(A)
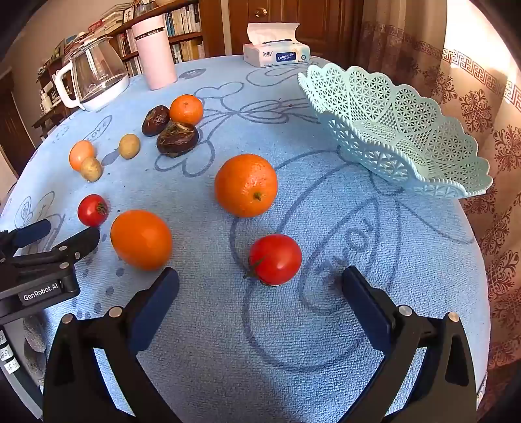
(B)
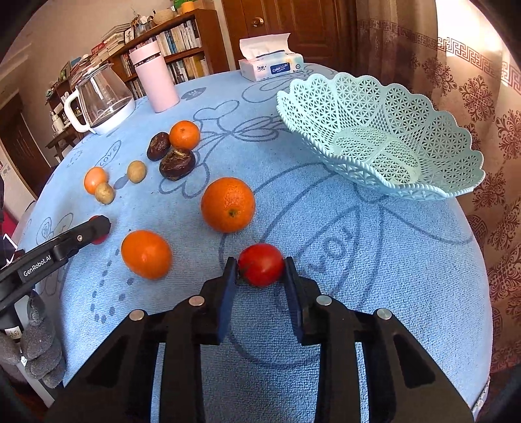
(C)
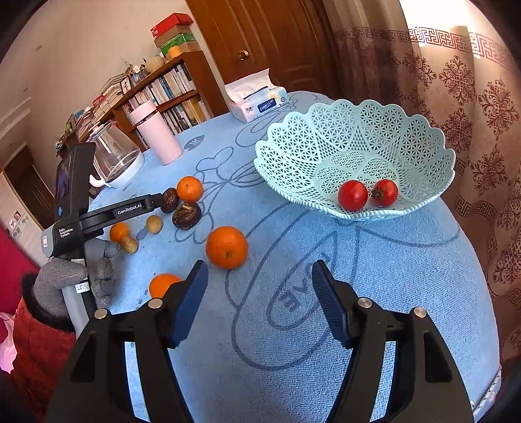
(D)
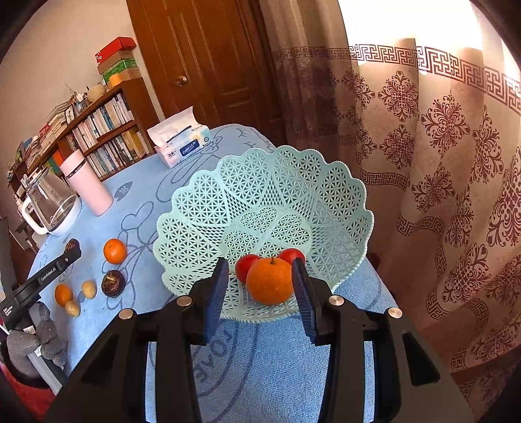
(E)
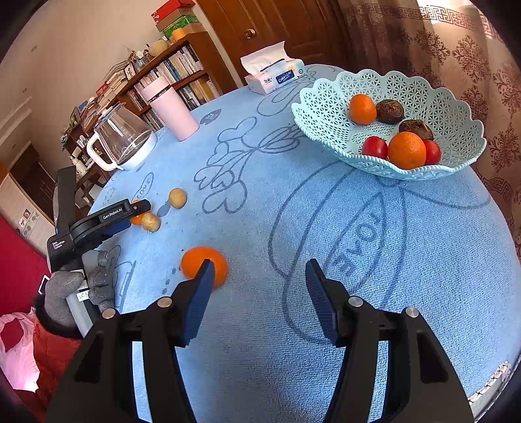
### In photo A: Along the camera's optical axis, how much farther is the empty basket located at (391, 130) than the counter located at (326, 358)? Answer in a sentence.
Depth difference is 11.5 centimeters.

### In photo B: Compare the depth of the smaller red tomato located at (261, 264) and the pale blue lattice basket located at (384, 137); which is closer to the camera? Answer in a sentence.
I'd say the smaller red tomato.

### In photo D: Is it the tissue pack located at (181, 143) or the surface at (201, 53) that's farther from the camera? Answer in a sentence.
The surface at (201, 53) is further.

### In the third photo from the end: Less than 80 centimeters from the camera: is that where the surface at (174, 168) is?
Yes

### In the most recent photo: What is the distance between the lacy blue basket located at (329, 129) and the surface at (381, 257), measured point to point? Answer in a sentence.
My estimate is 15.4 centimeters.

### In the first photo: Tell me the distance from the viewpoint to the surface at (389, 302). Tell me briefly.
About 6.5 centimeters from the camera.

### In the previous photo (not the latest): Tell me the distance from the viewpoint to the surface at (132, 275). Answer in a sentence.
The surface at (132, 275) sits about 22.4 centimeters away.

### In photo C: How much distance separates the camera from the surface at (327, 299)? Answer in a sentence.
The depth is 8.4 centimeters.

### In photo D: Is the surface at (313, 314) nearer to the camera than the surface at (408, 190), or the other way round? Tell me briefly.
The surface at (313, 314), I think.

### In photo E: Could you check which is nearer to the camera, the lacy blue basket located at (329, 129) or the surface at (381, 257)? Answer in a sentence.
The nearer one is the surface at (381, 257).

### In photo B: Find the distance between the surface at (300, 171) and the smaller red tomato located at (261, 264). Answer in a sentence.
It's about 10.2 centimeters.

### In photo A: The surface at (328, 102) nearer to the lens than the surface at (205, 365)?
No

